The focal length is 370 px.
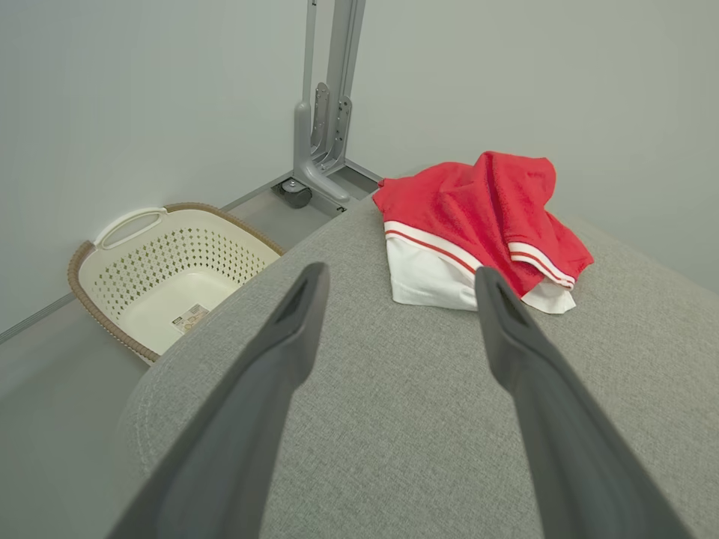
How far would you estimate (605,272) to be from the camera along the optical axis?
35.4cm

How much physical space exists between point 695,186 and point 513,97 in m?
0.30

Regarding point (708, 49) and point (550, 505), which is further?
point (708, 49)

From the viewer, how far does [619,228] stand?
1.888ft

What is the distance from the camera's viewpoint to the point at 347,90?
627 mm

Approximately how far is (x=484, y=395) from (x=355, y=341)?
0.10m

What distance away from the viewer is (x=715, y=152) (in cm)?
45.4

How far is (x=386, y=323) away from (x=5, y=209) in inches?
17.12

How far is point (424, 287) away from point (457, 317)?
3.8 centimetres

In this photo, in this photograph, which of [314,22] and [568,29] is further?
[314,22]

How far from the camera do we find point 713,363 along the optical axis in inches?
11.46

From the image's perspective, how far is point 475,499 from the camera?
205mm

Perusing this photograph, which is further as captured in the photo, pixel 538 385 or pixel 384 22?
pixel 384 22

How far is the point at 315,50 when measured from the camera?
0.60 metres

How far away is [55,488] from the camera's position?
16.45 inches

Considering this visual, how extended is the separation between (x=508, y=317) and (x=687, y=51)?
1.887ft

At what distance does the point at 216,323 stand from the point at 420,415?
0.15 meters

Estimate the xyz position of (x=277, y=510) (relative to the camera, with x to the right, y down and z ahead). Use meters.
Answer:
(-0.042, 0.126, 0.195)

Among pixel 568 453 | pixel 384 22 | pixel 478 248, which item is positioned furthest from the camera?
pixel 384 22

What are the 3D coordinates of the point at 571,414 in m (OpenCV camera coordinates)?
(0.039, 0.027, 0.064)

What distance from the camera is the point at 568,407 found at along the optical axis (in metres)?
0.07

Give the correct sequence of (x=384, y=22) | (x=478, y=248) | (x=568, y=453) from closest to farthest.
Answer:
(x=568, y=453) < (x=478, y=248) < (x=384, y=22)

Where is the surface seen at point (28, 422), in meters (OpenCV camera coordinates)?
(-0.387, 0.179, 0.441)
